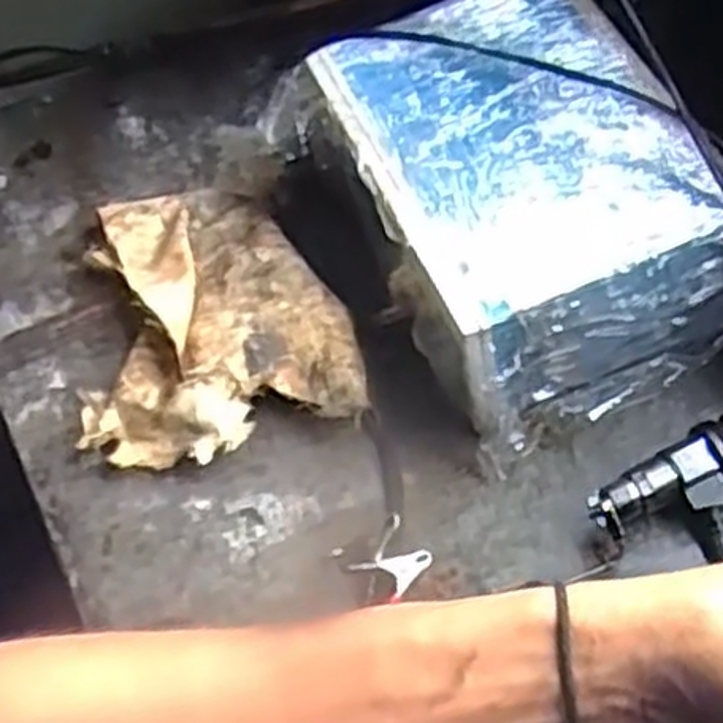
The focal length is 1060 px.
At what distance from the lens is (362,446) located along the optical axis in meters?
0.673

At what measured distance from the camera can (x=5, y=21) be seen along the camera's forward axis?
112.0 cm

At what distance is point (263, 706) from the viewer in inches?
13.24

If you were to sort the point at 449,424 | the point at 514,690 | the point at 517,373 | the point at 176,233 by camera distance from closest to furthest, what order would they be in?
the point at 514,690 → the point at 517,373 → the point at 449,424 → the point at 176,233

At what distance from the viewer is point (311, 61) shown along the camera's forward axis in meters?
0.692

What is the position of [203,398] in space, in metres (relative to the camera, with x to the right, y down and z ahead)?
(-0.095, 0.023, 0.662)

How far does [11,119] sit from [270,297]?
314 millimetres

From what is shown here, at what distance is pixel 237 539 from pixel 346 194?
25.2 centimetres

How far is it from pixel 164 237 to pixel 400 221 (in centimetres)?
20.8

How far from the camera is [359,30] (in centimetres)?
70.7

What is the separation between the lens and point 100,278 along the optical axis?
0.770 meters

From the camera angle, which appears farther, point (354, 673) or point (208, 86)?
point (208, 86)

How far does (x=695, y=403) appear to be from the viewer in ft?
2.086

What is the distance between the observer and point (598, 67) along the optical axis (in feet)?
2.144

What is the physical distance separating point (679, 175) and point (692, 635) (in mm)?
363

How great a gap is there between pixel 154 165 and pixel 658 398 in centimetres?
42.2

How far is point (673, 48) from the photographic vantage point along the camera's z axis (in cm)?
69.1

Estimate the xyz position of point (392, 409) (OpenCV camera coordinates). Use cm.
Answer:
(2.0, 3.1, 68.2)

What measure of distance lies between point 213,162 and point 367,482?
296 mm

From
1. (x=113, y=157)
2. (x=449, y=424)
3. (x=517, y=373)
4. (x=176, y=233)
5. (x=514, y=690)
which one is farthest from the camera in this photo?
(x=113, y=157)

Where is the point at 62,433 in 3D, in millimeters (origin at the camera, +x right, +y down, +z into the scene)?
(-191, 48, 711)

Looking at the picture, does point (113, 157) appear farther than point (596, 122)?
Yes

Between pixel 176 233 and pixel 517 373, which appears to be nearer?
pixel 517 373
